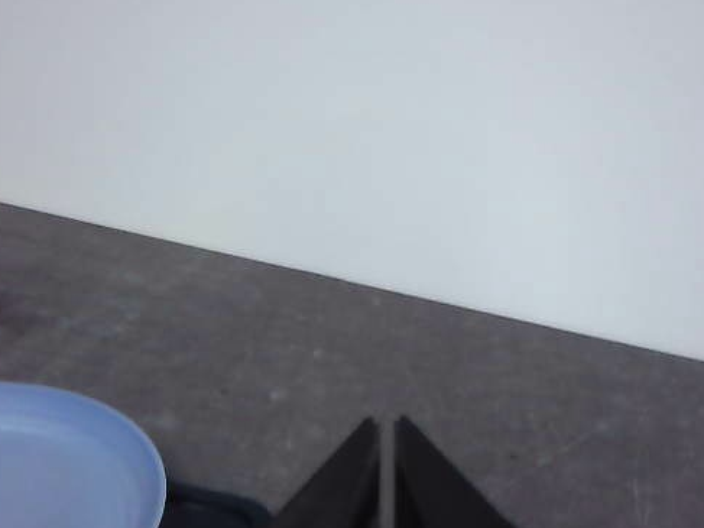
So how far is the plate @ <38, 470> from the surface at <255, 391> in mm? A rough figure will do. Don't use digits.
One hundred seventy-one millimetres

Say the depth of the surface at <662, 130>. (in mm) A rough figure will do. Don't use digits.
Six hundred fifty-five millimetres

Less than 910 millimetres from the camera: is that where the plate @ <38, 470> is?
Yes

